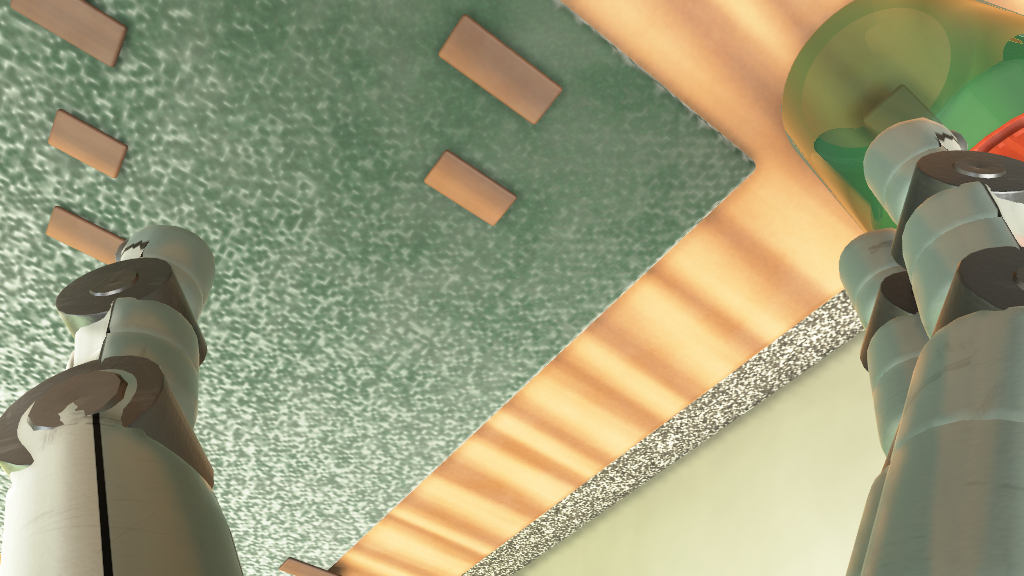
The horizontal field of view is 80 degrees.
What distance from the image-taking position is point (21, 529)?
0.06 meters

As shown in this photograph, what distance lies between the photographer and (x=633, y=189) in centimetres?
28.6

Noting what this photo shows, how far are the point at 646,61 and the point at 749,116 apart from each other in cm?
5.4

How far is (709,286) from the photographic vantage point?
0.33 metres

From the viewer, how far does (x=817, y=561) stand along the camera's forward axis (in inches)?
43.70

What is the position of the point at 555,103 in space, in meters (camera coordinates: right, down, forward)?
(0.019, -0.079, 0.263)

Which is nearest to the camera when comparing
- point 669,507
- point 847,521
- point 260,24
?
point 260,24

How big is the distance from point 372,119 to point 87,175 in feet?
0.46

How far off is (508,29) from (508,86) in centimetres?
2.2

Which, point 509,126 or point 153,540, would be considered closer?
point 153,540

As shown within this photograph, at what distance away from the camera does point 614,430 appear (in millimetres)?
397

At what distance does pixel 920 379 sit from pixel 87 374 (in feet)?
0.33

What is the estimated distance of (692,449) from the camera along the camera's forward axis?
4.946ft

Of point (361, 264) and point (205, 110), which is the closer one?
point (205, 110)

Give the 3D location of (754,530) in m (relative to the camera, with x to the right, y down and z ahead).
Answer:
(0.492, 0.492, 1.250)

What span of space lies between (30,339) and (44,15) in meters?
0.20

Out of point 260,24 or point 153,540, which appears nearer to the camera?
point 153,540

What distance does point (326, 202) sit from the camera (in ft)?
0.96

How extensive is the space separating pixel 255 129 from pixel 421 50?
8.4cm

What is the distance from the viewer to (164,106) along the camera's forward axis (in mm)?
267

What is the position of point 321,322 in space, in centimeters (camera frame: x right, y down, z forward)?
(-10.4, 1.9, 33.8)

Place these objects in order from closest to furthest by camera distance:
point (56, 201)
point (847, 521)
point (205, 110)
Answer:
point (205, 110) < point (56, 201) < point (847, 521)

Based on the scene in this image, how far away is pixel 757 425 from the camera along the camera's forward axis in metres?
1.38
